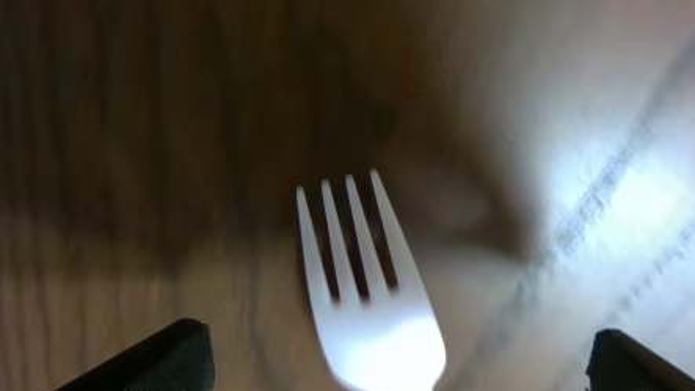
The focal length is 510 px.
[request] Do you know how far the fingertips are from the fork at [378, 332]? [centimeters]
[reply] 2.2 cm
